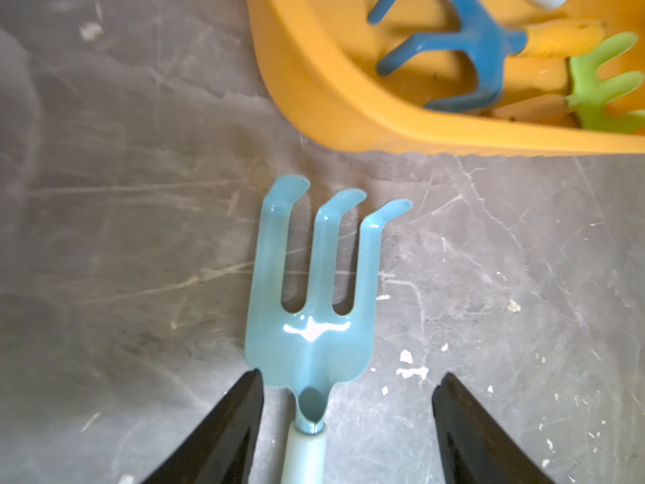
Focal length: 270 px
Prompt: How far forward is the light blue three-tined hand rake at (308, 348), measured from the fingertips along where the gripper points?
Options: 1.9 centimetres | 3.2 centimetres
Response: 3.2 centimetres

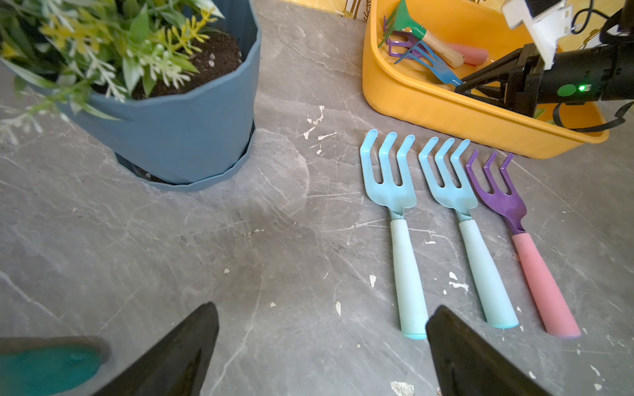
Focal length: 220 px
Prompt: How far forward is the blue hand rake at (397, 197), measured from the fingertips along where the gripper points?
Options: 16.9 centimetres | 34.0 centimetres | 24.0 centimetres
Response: 16.9 centimetres

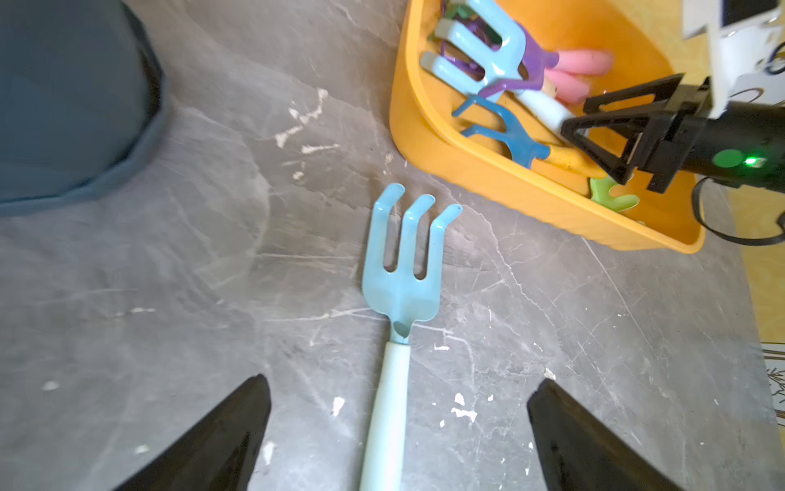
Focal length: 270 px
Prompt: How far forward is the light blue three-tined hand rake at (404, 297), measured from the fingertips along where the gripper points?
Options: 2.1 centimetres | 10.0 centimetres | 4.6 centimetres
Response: 10.0 centimetres

